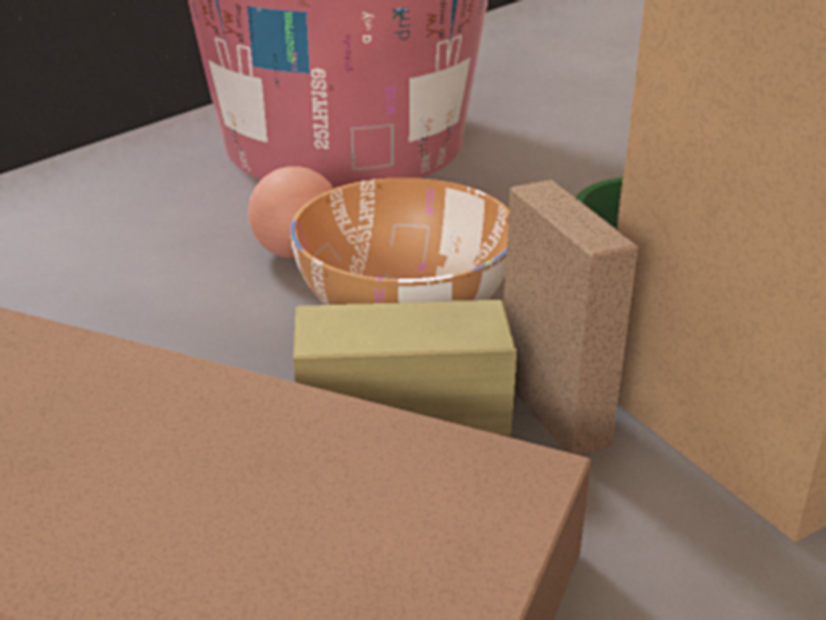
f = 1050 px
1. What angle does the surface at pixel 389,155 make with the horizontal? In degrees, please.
82
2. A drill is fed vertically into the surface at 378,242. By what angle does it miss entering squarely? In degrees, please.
53
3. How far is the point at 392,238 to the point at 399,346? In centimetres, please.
11.8
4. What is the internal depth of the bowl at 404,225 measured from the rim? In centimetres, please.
3.7
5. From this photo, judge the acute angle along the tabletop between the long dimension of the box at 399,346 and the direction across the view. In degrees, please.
4
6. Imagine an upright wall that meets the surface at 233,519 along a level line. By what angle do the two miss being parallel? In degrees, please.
90
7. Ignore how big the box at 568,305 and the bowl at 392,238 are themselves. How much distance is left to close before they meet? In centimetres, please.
1.4
